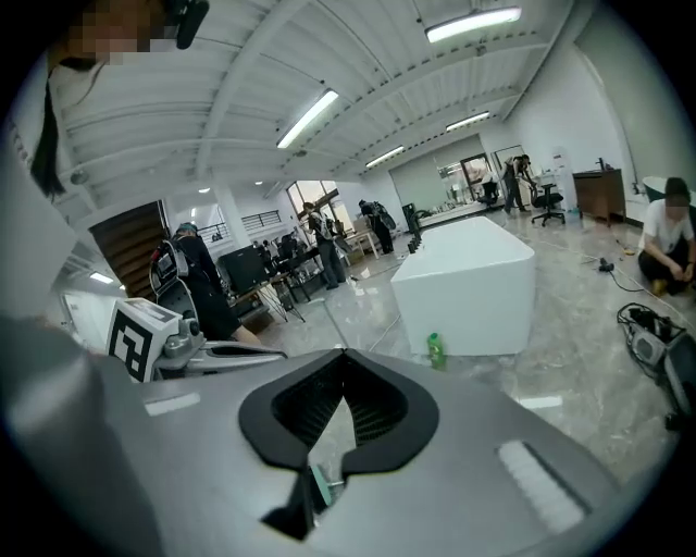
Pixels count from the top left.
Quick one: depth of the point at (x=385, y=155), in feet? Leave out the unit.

12

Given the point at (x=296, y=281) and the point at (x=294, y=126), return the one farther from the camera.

point at (x=296, y=281)

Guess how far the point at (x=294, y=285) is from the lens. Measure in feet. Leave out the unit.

10

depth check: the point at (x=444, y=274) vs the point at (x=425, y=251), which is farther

point at (x=425, y=251)

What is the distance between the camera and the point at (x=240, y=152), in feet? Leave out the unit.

7

